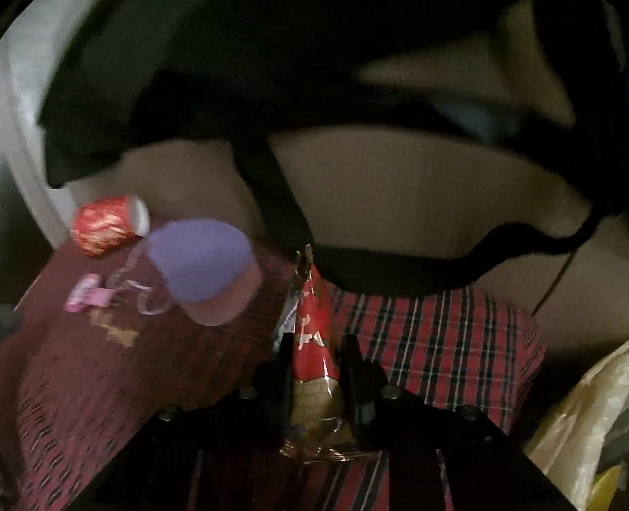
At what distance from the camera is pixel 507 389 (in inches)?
4.26

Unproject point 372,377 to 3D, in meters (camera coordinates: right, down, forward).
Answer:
(0.020, 0.043, 0.085)

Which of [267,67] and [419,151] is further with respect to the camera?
[419,151]

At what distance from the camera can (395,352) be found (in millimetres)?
138

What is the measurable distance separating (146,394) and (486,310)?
234 mm

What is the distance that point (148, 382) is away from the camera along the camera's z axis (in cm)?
14.0

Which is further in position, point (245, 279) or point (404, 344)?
point (245, 279)

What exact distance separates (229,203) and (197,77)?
129 millimetres

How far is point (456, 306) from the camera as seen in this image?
152mm

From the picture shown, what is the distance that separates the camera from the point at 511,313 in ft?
0.46

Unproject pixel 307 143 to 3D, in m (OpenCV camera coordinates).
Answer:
(-0.005, -0.072, 0.160)

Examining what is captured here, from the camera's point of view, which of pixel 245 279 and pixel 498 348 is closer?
pixel 498 348

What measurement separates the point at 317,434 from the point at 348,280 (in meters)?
0.11

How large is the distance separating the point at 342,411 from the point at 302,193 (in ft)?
0.48

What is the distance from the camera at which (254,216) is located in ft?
0.74

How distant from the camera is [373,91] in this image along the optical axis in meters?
0.12

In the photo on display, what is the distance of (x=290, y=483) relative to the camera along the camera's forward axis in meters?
0.09

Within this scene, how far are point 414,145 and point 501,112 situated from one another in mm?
54

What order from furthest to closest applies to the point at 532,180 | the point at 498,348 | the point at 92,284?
the point at 92,284, the point at 498,348, the point at 532,180

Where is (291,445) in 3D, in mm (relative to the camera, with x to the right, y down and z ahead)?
(-9, 68, 77)

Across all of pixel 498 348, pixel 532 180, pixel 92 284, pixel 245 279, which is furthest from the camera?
pixel 92 284

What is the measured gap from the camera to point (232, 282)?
0.17 meters

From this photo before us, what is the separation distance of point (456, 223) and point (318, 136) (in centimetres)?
10.1
